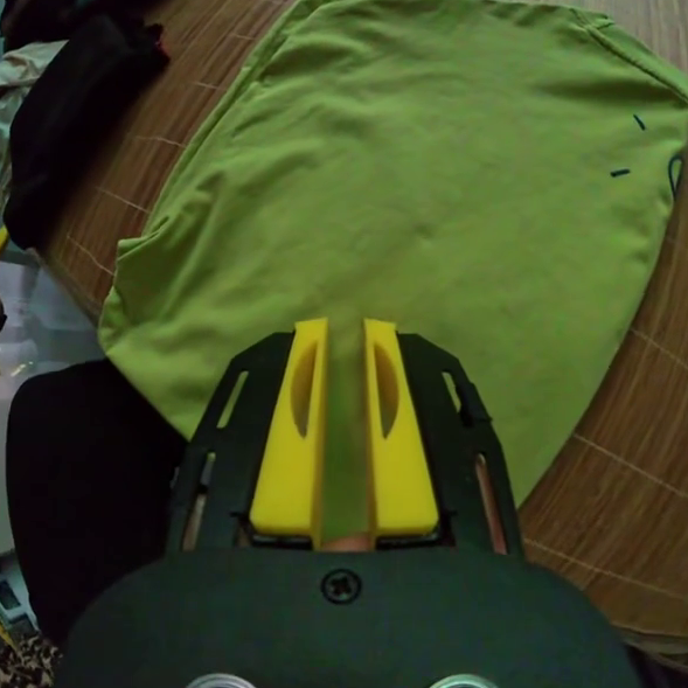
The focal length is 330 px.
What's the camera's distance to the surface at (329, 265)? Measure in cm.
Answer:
22.2cm
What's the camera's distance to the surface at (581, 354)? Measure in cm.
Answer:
17.4cm
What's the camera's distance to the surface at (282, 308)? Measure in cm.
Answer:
22.9cm
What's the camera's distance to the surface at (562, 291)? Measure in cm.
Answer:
17.9cm
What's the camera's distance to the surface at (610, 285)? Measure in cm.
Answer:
16.8cm
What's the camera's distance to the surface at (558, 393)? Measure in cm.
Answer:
17.7cm
